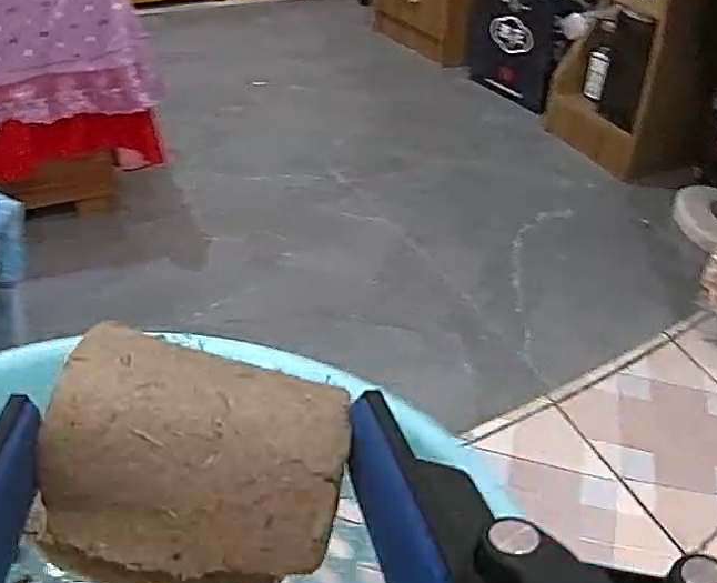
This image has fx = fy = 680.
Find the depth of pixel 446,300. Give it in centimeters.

110

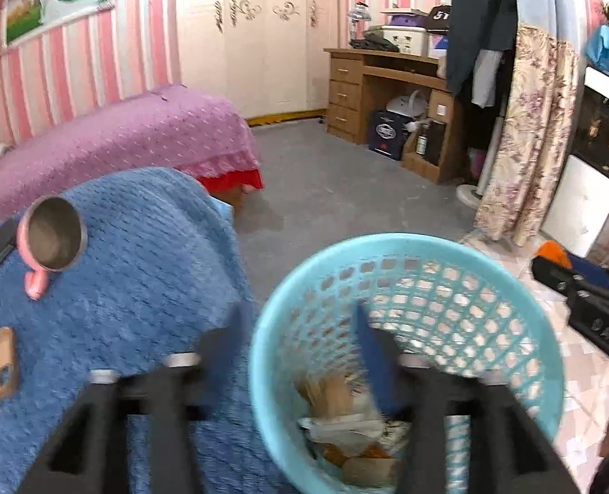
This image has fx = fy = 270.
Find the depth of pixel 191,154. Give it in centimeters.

88

